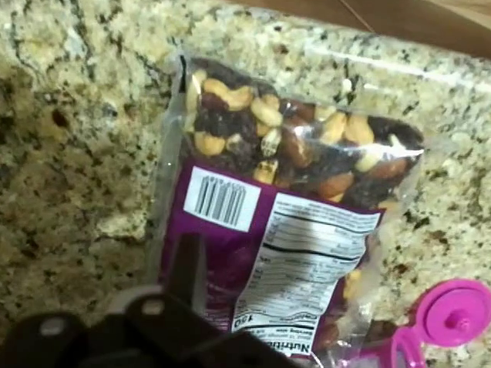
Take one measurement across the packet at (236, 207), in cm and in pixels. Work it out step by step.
Real size ≈ 13.1 cm
Edges: (157, 182), (378, 253)
Apparent size = √((378 - 157)² + (253 - 182)²) = 232 px
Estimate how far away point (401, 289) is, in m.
0.36
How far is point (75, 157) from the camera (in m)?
0.32
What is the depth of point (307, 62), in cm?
29.9
